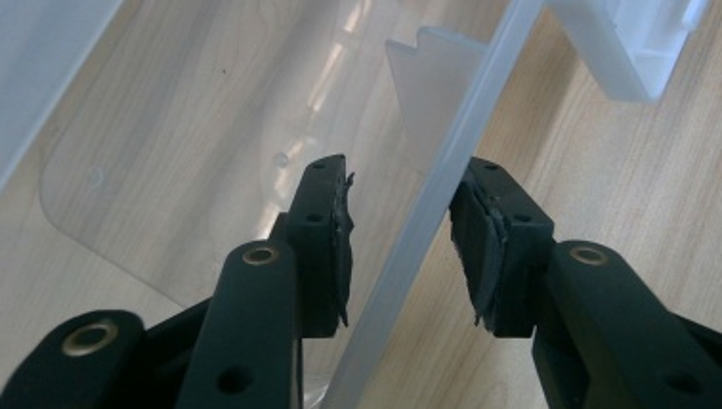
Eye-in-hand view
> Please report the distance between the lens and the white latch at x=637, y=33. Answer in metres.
Roughly 0.107 metres.
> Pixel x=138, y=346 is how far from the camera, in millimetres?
That's 60 millimetres.
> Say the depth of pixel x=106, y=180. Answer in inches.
Depth: 7.5 inches.
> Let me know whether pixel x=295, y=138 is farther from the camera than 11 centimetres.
yes
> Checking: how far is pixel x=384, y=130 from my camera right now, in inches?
6.8 inches, roughly.
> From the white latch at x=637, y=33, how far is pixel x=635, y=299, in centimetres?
8.2 centimetres
